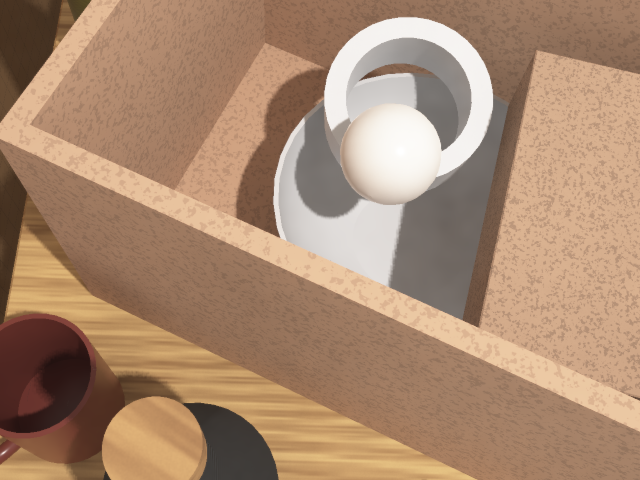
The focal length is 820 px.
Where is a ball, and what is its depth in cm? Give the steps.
Pixel: (390, 154)
Edges: (355, 190), (426, 118)
Span in the image = sqrt((426 - 355)^2 + (190 - 118)^2) = 101 px
Actual span: about 5.5 cm
Distance from the camera = focal length * actual span / span in the image = 820 * 5.5 / 101 = 44.7 cm
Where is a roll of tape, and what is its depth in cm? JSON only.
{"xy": [423, 52], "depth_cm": 51.8}
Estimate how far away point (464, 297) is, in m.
0.556
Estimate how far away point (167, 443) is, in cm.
24.6
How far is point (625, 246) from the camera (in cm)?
42.6
